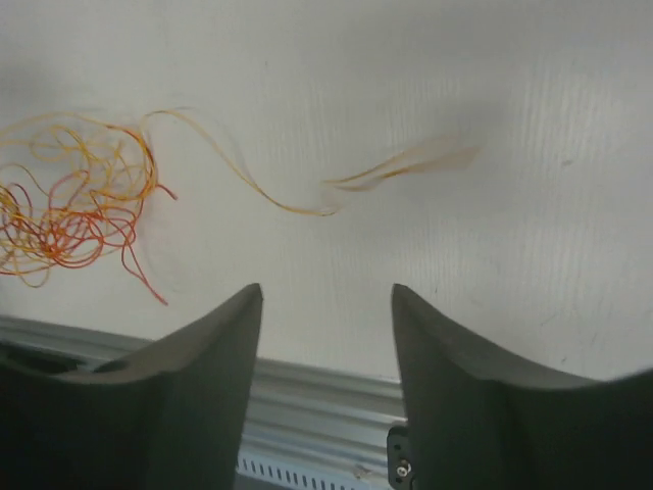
The spot at pixel <540, 234> lies at roughly 27.5 cm from the camera.
The spot at pixel <454, 349> lies at roughly 8.8 cm from the camera.
The spot at pixel <396, 253> lies at roughly 31.1 cm from the camera.
The spot at pixel <266, 295> lies at roughly 36.2 cm from the camera.
The spot at pixel <79, 304> lies at roughly 45.9 cm from the camera.
The spot at pixel <82, 288> lies at roughly 44.7 cm from the camera.
